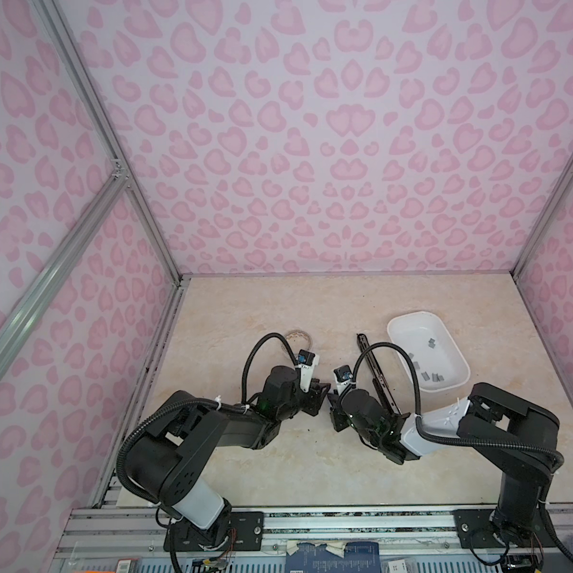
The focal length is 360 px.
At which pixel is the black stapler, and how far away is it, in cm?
(382, 389), 93.3 cm
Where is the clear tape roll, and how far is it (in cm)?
(295, 338), 106.5 cm
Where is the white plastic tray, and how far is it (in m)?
(439, 363), 1.008 m
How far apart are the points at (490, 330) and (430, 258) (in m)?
0.308
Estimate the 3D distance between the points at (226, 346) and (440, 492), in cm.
68.0
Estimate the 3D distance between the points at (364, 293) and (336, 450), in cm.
51.7
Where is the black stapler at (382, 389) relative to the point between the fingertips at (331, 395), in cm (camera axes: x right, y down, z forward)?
13.5, -1.0, 2.1
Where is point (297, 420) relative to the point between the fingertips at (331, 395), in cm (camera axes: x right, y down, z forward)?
-8.5, 6.5, 0.0
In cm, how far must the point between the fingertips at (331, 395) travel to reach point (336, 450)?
13.2
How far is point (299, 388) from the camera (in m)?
0.829
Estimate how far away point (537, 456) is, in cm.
46.6
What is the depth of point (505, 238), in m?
1.163
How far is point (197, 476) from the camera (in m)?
0.490
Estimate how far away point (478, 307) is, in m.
1.143
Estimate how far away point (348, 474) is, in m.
0.825
